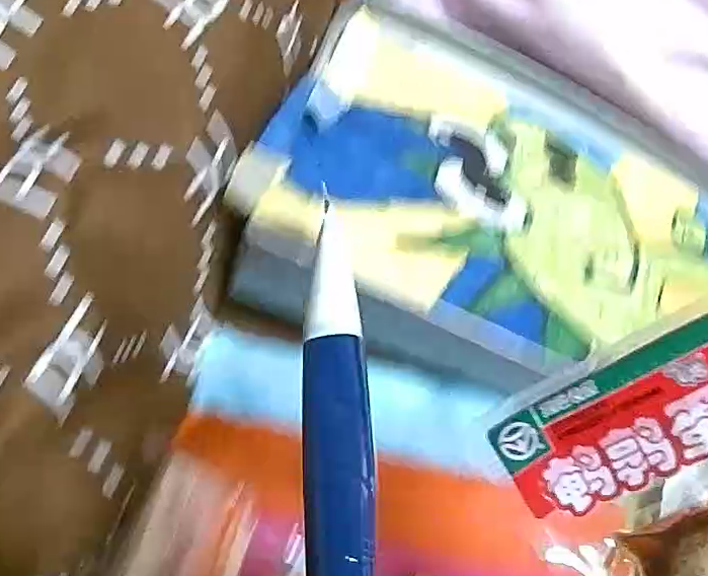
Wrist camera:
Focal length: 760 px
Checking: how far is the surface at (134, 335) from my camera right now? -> 25.9 centimeters
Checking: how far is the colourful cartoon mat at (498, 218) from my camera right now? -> 39.9 centimeters
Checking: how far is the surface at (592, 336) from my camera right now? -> 36.7 centimeters
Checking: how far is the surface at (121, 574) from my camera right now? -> 19.5 centimeters
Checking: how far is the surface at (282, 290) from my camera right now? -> 29.1 centimeters
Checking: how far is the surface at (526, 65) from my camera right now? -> 47.3 centimeters
